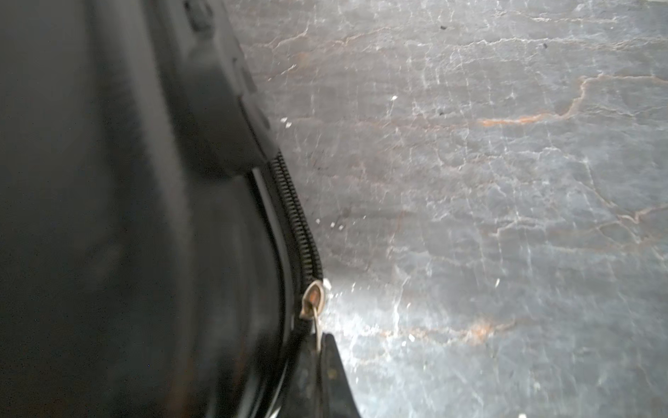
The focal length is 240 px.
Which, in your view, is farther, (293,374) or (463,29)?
(463,29)

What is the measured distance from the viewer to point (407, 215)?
20.8 centimetres

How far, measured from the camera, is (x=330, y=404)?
0.202ft

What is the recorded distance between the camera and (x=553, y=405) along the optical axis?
0.174 meters

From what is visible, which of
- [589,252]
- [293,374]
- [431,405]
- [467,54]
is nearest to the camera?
[293,374]

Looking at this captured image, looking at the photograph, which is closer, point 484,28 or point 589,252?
point 589,252

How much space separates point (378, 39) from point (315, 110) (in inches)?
3.98

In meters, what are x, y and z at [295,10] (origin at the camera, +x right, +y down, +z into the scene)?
(-0.044, -0.208, 0.266)

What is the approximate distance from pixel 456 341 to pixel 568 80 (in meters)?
0.246

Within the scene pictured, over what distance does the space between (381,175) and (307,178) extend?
6.8 centimetres

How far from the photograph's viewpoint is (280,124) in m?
0.233

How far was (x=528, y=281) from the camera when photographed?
19.3 cm

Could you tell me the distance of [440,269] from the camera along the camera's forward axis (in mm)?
197

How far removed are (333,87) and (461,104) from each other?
124 mm

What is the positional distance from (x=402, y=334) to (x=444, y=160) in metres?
0.142

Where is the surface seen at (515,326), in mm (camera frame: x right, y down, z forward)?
(136, 82, 186)

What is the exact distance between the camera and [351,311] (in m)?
0.191

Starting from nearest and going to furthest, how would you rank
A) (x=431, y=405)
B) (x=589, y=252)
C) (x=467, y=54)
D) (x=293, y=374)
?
(x=293, y=374) → (x=431, y=405) → (x=589, y=252) → (x=467, y=54)

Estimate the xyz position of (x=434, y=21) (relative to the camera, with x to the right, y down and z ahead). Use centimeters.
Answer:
(10.5, -18.4, 25.5)

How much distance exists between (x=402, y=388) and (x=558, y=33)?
340 millimetres

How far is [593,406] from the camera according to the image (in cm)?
17.3

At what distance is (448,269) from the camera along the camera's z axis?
0.197 m
